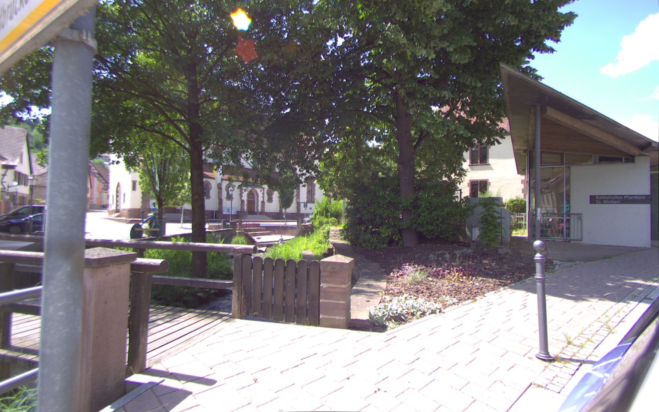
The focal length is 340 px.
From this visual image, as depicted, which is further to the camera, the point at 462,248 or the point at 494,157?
the point at 494,157

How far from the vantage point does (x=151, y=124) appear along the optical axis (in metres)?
14.9

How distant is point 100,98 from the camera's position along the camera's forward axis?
147 cm

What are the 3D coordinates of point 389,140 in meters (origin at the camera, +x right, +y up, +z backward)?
(3.08, 2.82, -16.20)

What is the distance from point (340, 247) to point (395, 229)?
2566 millimetres

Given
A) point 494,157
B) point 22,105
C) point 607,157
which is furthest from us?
point 494,157

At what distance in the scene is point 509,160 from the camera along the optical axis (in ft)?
97.7

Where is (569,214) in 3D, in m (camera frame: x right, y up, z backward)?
(9.55, -0.47, -13.33)

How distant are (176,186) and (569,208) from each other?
22.5 metres

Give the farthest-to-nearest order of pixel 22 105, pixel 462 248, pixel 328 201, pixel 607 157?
pixel 328 201 → pixel 607 157 → pixel 462 248 → pixel 22 105

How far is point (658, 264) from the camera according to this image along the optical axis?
315 inches

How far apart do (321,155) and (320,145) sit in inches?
33.7

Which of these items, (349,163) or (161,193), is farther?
(161,193)

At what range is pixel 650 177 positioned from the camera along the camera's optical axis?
1206 cm

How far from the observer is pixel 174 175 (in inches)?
893

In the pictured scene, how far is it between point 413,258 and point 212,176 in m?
51.1

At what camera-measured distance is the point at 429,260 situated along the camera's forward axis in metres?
8.34

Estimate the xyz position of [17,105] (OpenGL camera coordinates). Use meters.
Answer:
(-6.58, 1.99, -7.30)

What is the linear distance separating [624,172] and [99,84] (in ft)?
53.1

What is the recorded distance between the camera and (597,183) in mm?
12804

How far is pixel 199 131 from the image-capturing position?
12.2 meters

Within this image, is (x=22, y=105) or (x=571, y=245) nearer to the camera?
(x=22, y=105)

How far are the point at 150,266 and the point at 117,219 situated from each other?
134 ft
